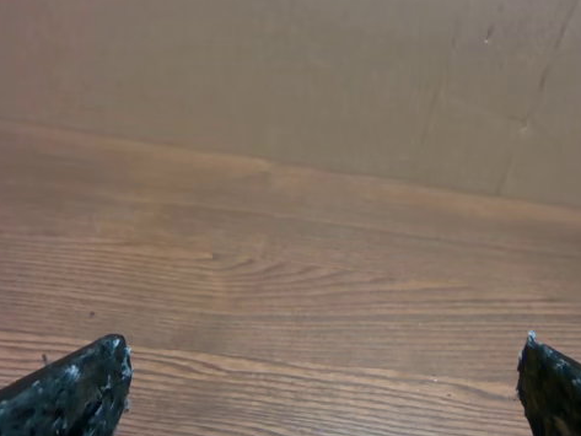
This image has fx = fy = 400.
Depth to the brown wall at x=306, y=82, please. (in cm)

About 57.1 centimetres.

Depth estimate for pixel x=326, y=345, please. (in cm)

About 31.9 centimetres.

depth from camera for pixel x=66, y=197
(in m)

About 0.471 metres.

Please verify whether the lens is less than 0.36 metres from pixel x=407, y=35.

No.

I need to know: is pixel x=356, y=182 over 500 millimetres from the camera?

Yes.

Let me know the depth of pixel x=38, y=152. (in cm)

About 55.7 centimetres.

